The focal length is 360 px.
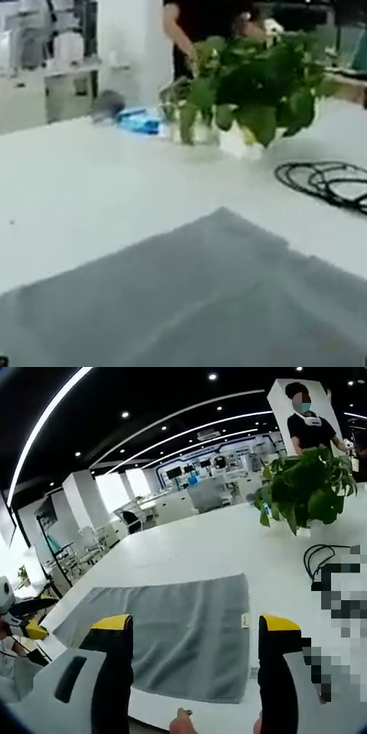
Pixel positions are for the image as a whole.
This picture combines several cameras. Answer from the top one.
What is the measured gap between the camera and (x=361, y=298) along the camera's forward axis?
0.40 metres

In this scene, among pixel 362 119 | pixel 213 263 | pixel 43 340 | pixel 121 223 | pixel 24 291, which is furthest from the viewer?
pixel 362 119

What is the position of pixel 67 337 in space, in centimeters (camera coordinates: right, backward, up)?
(-12.4, -34.0, -15.9)

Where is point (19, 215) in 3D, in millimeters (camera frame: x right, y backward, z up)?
(-285, -579, -52)

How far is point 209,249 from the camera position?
502 millimetres

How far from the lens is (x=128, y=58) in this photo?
11.016 feet

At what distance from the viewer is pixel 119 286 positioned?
422 mm

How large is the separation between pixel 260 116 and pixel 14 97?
7.671ft

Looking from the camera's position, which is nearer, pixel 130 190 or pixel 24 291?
pixel 24 291

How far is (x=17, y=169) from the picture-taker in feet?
2.54

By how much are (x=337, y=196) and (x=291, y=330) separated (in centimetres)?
36.7

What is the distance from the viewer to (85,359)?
316mm

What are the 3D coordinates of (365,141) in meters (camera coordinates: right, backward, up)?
(0.582, -1.046, 0.138)

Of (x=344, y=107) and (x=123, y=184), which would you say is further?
(x=344, y=107)

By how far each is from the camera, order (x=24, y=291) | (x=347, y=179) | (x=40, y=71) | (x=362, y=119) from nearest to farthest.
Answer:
(x=24, y=291), (x=347, y=179), (x=362, y=119), (x=40, y=71)

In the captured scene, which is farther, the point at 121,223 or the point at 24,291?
the point at 121,223

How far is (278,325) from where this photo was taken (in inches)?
14.30

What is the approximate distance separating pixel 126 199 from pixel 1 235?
230 mm

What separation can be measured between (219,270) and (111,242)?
164 mm

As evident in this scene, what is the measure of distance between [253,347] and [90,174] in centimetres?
52.3

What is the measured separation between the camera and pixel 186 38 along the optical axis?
5.196ft

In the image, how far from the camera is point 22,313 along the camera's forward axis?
14.39 inches

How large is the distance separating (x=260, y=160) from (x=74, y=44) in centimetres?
291.6
